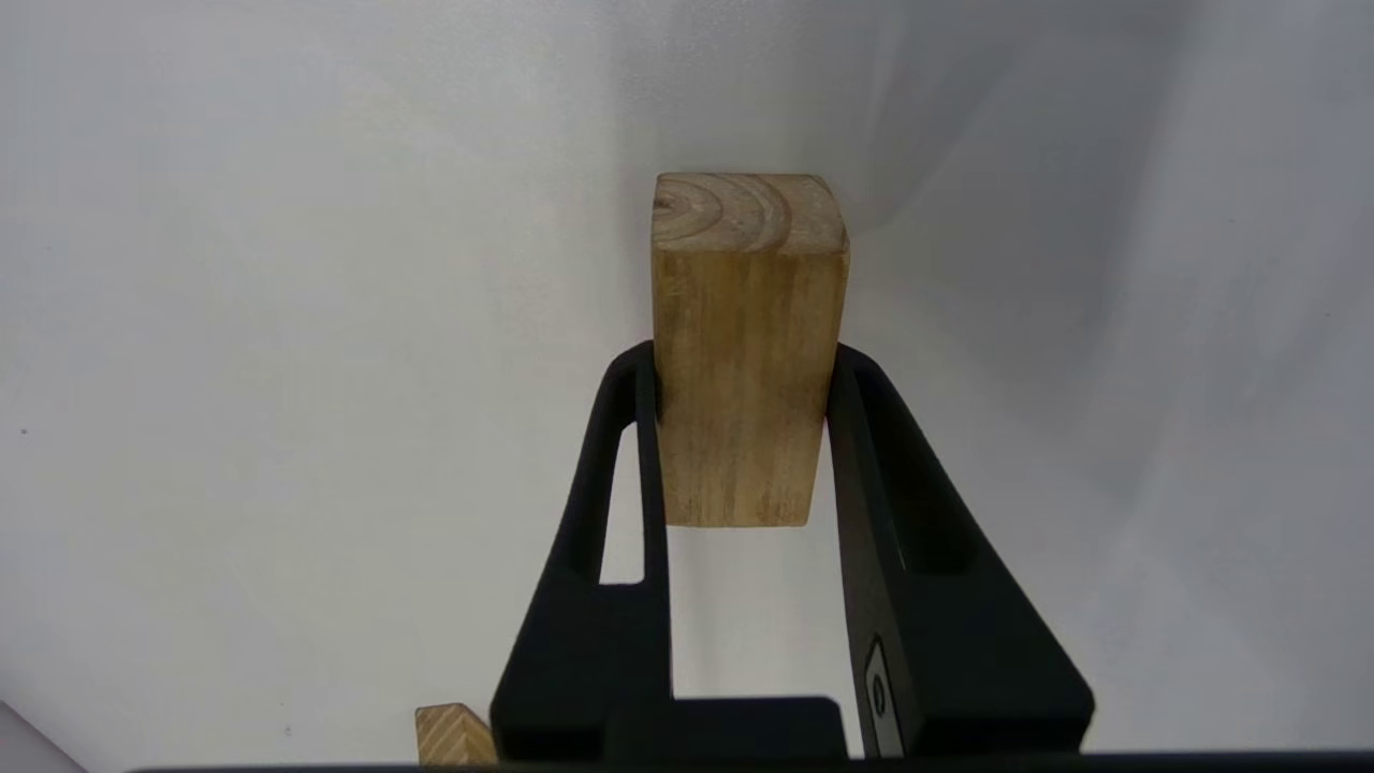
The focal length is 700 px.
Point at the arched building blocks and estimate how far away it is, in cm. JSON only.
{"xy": [746, 344], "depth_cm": 10.6}
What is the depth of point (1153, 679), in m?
0.20
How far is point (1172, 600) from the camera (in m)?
0.18
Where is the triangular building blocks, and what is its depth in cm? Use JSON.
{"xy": [453, 737], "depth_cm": 26.9}
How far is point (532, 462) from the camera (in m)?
0.18
